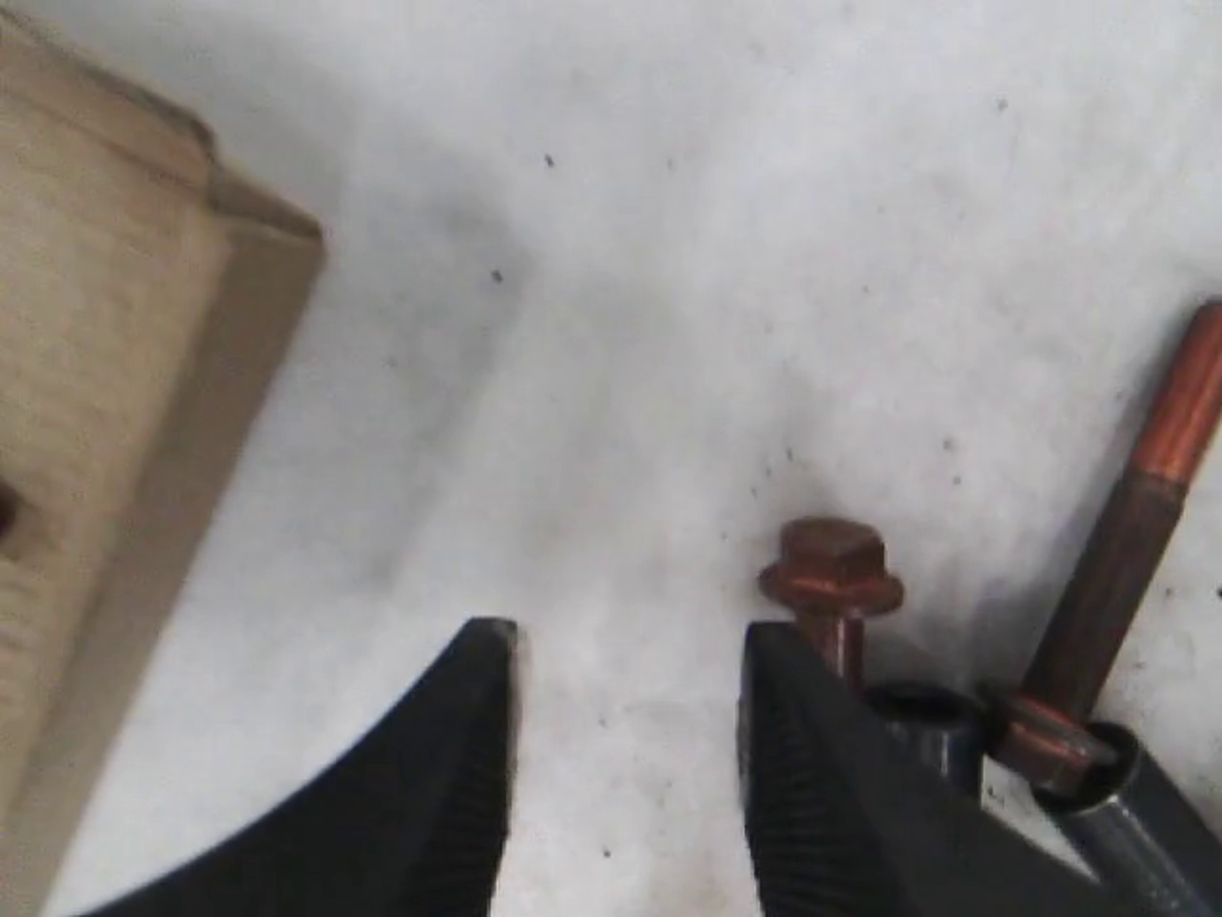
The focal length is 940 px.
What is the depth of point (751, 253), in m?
0.14
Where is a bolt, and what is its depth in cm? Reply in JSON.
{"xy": [835, 570], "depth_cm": 13.3}
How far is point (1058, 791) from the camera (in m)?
0.14
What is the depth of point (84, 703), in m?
0.12
